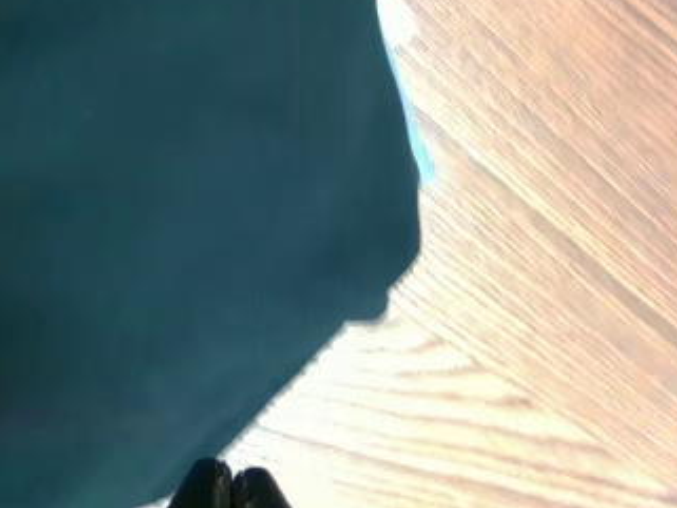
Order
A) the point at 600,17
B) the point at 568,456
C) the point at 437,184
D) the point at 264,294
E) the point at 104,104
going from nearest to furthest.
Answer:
1. the point at 104,104
2. the point at 264,294
3. the point at 437,184
4. the point at 600,17
5. the point at 568,456

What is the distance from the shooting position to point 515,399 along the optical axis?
16.33 inches

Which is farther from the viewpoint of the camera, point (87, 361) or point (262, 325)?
point (262, 325)

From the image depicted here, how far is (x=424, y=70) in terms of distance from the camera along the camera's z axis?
344mm

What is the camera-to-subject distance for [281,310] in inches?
12.44

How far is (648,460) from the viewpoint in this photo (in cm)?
49.4

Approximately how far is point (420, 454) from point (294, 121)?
7.67 inches

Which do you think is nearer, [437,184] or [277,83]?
[277,83]

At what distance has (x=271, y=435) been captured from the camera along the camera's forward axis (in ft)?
1.07

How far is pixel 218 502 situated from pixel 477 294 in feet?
1.04

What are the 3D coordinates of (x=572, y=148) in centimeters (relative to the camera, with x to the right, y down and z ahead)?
(12.9, -5.9, 40.8)

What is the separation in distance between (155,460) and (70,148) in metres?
0.14

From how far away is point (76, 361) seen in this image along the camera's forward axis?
0.864 feet

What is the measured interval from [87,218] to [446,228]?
0.19 metres

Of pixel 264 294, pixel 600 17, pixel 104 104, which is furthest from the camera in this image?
pixel 600 17

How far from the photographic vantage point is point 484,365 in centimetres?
39.6

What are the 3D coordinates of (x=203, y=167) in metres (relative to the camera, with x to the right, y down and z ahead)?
(-0.057, -0.036, 0.284)

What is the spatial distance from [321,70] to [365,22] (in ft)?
0.10

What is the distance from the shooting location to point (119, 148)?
0.864ft

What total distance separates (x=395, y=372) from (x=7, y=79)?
232mm

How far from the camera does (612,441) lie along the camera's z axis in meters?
0.47

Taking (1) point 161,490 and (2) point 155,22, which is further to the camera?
(1) point 161,490

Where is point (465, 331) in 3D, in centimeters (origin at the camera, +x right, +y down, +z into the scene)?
(6.7, 4.2, 38.5)
